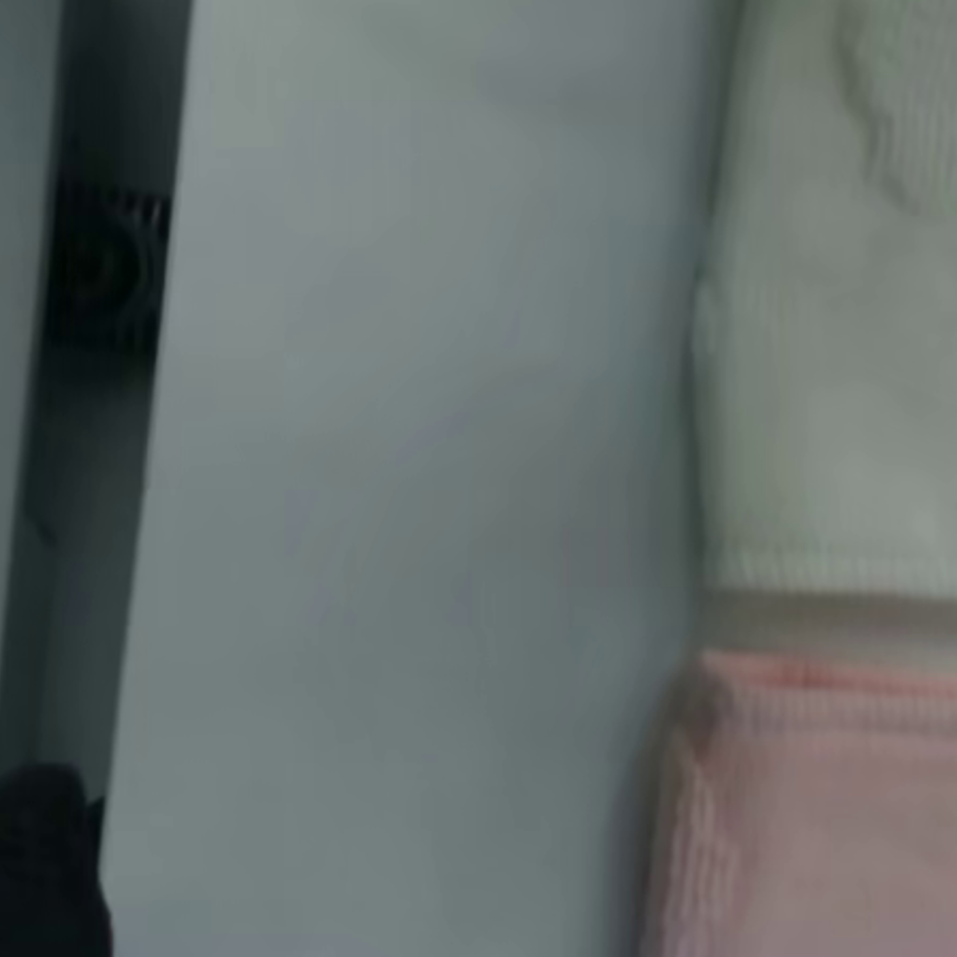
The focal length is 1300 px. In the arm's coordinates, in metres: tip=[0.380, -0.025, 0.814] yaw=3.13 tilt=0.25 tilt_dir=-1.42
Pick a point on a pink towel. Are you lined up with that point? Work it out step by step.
Pink towel: at (859, 819)
Going straight down, the gripper lands at: (583, 583)
Error right in the image: about 0.041 m
Error up in the image: about -0.035 m
Image right, in the arm's axes = (cos(yaw), sin(yaw)) = (cos(3.13), sin(3.13)) = (-1.000, 0.012)
Image up, in the arm's axes = (-sin(yaw), cos(yaw)) = (-0.012, -1.000)
Move = error right * image right + error up * image up = 0.041 * (-1.000, 0.012) + (-0.035) * (-0.012, -1.000) = (-0.041, 0.035) m
New position = tip + move = (0.380, -0.025) + (-0.041, 0.035) = (0.339, 0.010) m
Distance to move = sqrt((-0.041)^2 + 0.035^2) = 0.054 m
Lined up (within 0.02 m)? 0.054 >= 0.02, so no
